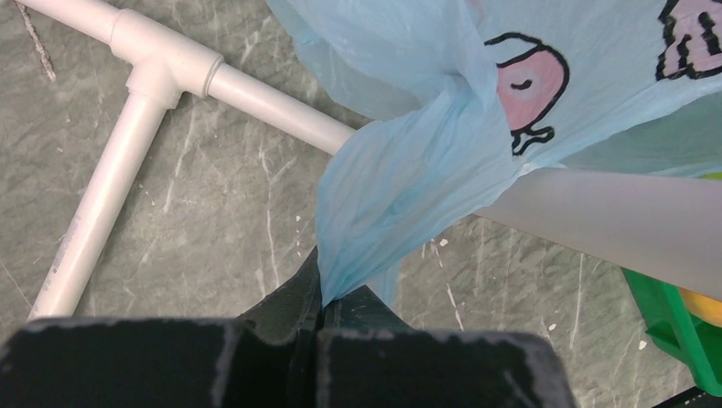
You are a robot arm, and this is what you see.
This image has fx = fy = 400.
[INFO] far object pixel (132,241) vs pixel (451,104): Pixel (132,241).
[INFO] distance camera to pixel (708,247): 8.0cm.
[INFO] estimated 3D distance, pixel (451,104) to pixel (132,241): 27.3cm.
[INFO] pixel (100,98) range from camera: 28.1cm.
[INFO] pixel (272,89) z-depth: 28.2cm.
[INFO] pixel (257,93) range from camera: 27.7cm.
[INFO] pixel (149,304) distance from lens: 30.6cm.
